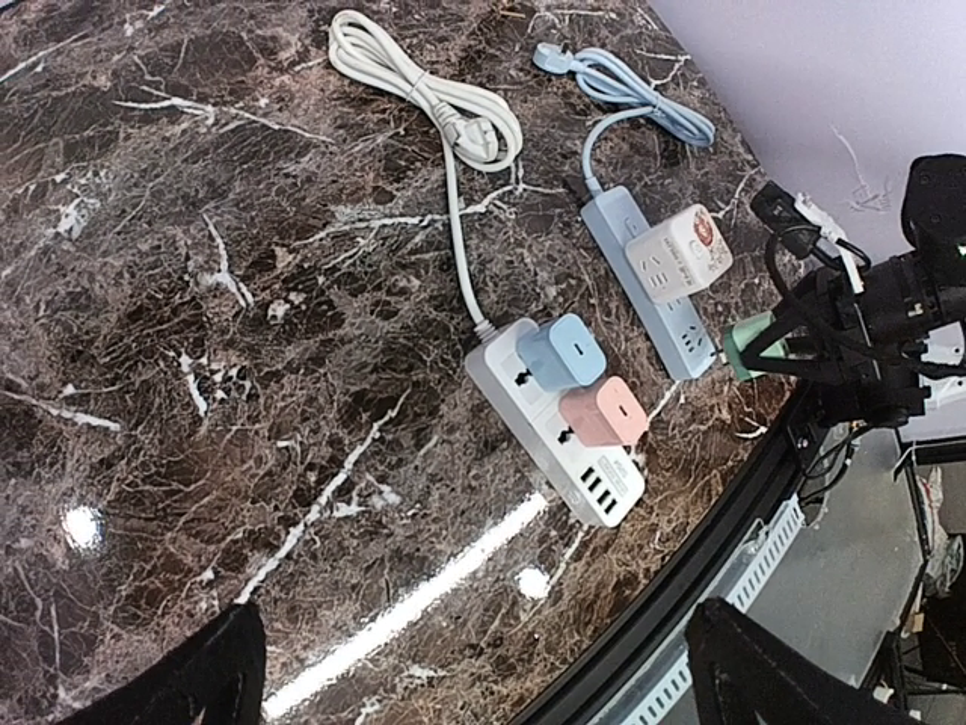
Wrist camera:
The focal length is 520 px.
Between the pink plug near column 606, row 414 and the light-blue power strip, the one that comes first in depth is the pink plug.
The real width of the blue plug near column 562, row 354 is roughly 4.7 centimetres.
